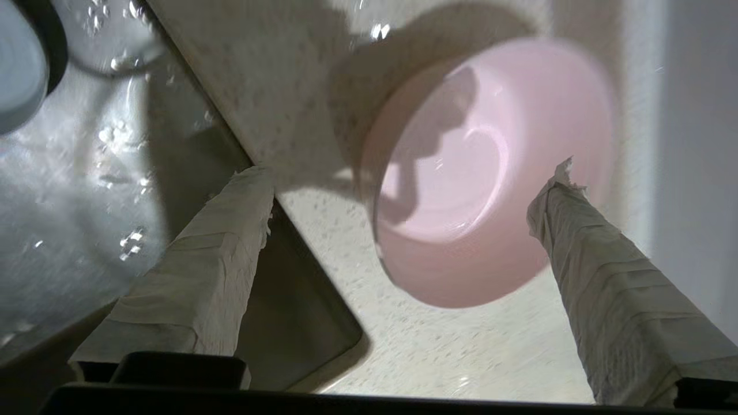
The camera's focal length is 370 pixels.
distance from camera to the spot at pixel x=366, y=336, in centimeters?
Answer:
23.9
